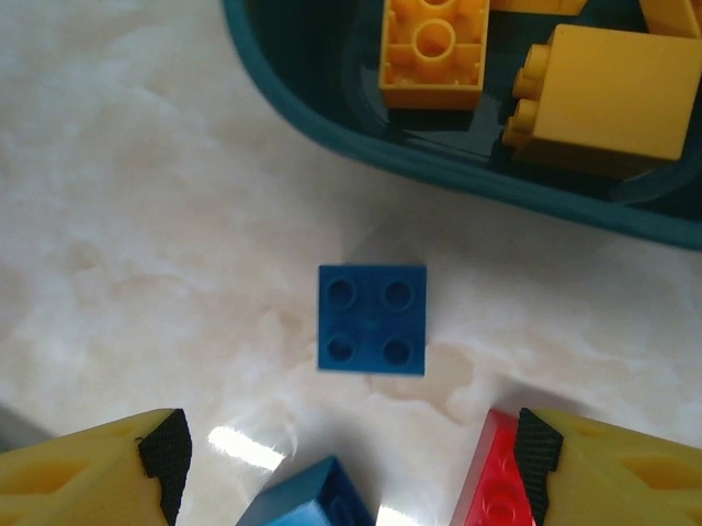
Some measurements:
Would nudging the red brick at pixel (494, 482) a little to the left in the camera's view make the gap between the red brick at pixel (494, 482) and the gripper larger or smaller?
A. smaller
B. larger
A. smaller
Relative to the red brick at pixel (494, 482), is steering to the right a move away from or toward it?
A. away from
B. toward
B. toward
